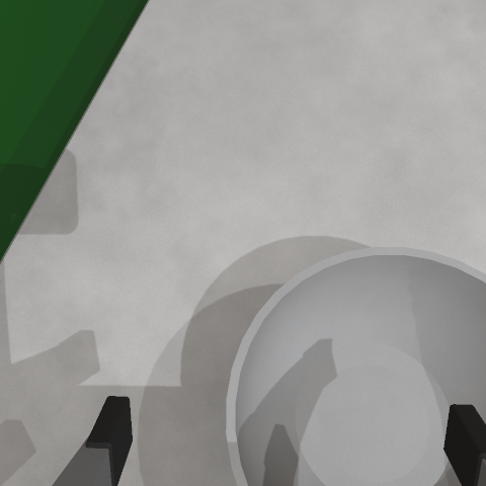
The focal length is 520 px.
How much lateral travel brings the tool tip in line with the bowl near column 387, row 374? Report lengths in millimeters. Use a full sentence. To be in line with the bowl near column 387, row 374, the fingertips should slide 45 millimeters to the right.
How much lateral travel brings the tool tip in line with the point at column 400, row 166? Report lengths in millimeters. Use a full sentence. To be in line with the point at column 400, row 166, the fingertips should slide 59 millimeters to the right.
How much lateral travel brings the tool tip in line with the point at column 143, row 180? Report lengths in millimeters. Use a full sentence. To be in line with the point at column 143, row 180, the fingertips should slide 62 millimeters to the left.
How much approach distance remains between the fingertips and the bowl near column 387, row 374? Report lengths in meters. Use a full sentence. Along the tool axis, the bowl near column 387, row 374 sits beyond the tool tip by 0.063 meters.
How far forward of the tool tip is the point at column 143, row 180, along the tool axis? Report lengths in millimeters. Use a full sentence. The along-axis distance from the fingertips to the point at column 143, row 180 works out to 118 millimeters.
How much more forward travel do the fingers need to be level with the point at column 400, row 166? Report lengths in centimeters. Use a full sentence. Only counting the approach direction, the point at column 400, row 166 is forward of the fingertip plane by 12.7 centimeters.
